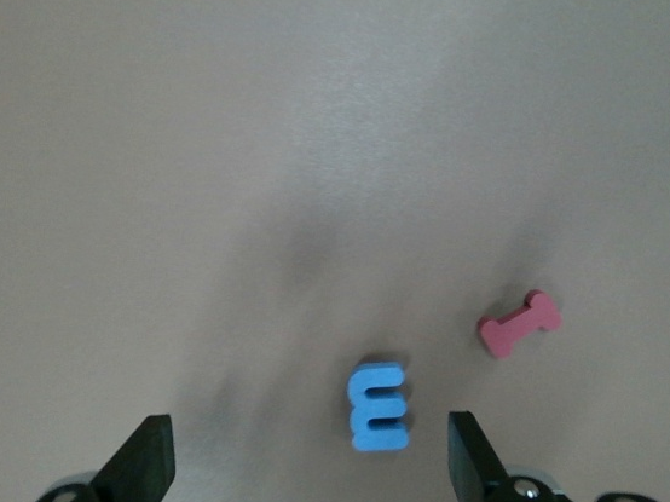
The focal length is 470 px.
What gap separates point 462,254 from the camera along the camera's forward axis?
0.200m

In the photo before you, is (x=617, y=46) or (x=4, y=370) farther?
(x=4, y=370)

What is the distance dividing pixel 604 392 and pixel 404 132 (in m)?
0.142

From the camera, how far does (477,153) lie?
0.645ft

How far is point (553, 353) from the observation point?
7.90 inches

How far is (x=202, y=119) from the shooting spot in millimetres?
203

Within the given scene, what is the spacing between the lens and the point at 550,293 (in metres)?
0.199

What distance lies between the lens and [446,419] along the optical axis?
8.08 inches

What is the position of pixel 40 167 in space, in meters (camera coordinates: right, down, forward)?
(-0.131, -0.037, 0.208)

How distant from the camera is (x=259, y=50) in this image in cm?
19.9

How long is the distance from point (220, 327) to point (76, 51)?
13.6 centimetres

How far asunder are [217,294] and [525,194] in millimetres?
140

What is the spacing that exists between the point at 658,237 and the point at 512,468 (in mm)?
118

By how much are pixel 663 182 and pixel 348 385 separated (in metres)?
0.158

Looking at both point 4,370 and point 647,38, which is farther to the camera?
point 4,370

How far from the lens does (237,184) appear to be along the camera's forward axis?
20.4 cm

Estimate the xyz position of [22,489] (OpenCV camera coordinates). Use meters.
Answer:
(-0.146, 0.112, 0.220)

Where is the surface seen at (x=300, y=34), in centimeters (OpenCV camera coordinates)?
(-1.5, -9.2, 19.8)

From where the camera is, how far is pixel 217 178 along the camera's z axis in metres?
0.204

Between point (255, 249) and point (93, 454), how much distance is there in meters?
0.122
